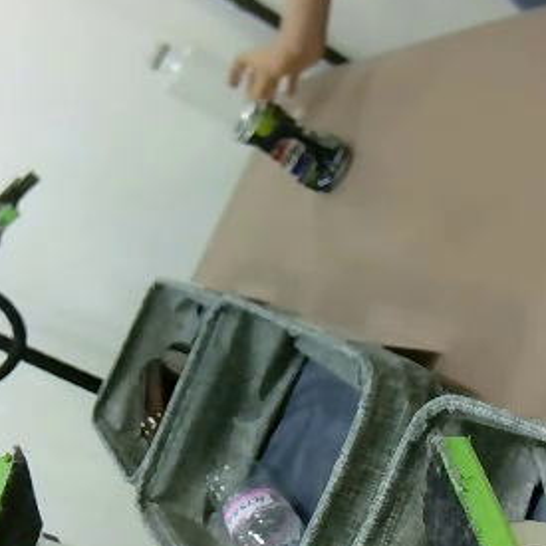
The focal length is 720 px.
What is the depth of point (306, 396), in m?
0.648
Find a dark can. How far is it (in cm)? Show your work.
Pixel: (314, 157)
Opposite edges: (241, 118), (343, 174)
Size in pixels = √((343 − 241)² + (174 − 118)²) = 116 px
True size ≈ 13.4 cm
Distance = focal length × true size ÷ size in pixels = 720 × 13.4 ÷ 116 = 83.2 cm
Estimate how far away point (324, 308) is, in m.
0.713
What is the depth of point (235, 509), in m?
0.577
